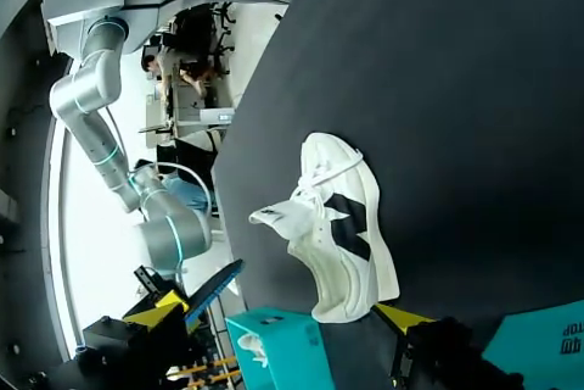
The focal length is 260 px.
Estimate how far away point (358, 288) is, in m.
0.309
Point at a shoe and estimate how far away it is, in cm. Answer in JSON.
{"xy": [326, 222], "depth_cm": 33.0}
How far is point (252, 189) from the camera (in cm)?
77.4
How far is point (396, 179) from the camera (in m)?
0.317
